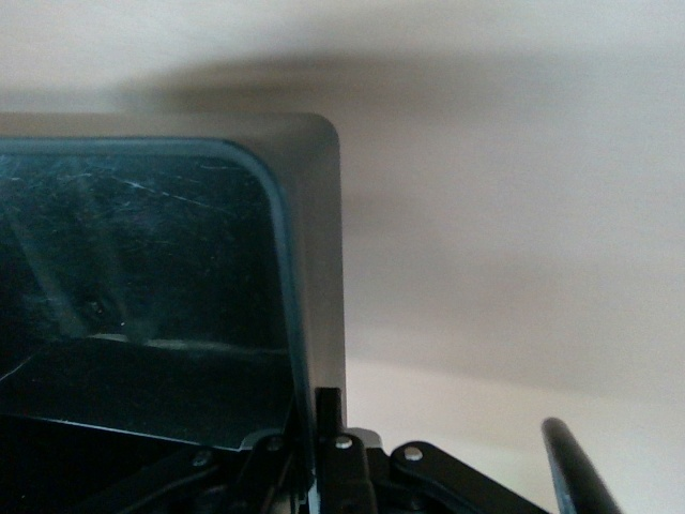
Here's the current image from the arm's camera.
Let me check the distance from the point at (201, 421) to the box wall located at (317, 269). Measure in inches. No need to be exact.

8

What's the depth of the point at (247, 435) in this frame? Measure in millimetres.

240

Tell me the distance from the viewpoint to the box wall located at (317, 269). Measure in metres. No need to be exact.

0.12

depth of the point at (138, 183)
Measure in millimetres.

205

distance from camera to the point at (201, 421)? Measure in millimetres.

266

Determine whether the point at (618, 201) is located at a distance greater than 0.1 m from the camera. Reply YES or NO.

YES

